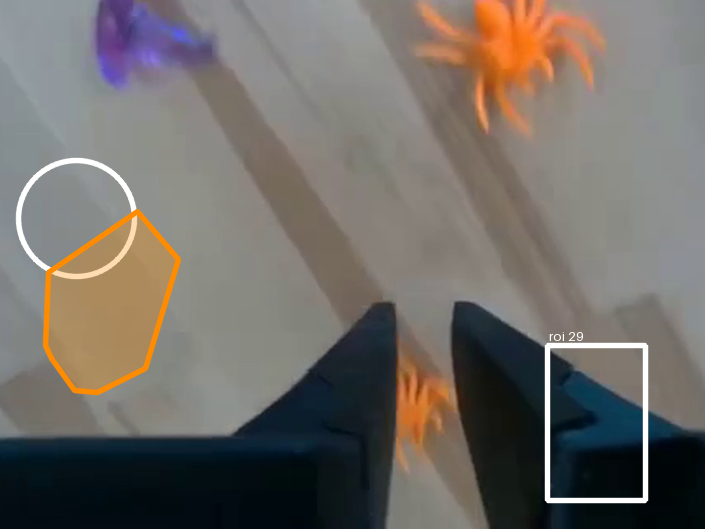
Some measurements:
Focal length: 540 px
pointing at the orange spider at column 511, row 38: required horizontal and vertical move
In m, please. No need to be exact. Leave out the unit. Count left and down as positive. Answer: (-0.01, -0.05)
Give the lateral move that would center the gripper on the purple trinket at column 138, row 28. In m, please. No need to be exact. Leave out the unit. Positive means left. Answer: 0.07
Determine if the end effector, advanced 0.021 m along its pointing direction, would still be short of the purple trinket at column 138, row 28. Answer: Yes
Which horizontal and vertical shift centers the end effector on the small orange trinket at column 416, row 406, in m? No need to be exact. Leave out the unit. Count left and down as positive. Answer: (0.00, 0.04)
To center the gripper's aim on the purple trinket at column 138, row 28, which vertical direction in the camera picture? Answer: up
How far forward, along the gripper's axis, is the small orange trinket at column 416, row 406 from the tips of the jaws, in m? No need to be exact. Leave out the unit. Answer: 0.02
